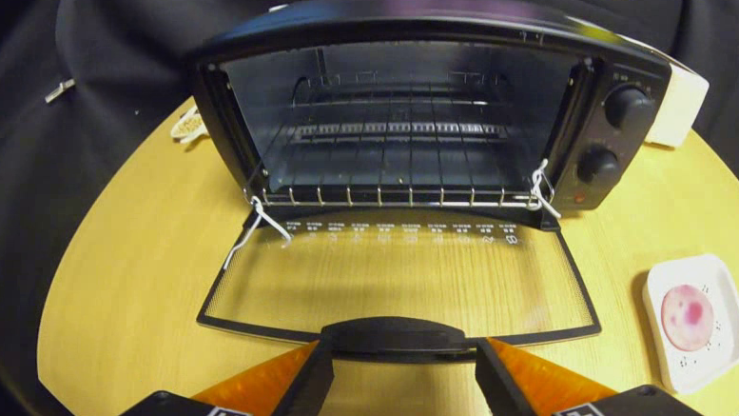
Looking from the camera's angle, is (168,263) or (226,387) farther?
(168,263)

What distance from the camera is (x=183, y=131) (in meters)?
0.418

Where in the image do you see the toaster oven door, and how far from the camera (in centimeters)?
[400, 278], 24.2 centimeters

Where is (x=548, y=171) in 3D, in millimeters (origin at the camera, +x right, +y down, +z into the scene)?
(146, -36, 226)

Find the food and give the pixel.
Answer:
(687, 316)

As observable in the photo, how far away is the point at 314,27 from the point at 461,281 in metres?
0.231

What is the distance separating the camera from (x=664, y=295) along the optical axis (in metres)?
0.181

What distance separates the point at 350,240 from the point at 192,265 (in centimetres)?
16.0

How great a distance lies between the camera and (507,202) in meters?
0.224

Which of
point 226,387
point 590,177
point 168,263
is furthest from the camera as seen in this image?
point 168,263

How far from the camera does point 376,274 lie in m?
0.246

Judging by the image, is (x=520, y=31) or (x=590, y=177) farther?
(x=590, y=177)

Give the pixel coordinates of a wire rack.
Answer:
(386, 192)

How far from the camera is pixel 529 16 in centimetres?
15.7

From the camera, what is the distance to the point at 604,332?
0.183m

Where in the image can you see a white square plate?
(720, 288)

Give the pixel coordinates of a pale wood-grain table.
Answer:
(125, 292)

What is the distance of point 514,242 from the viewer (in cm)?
25.9

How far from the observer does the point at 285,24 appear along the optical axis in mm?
152

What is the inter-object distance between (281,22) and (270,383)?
0.224 m

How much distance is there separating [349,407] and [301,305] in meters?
0.098

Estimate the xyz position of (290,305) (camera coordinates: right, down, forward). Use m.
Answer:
(-0.065, 0.087, 0.233)
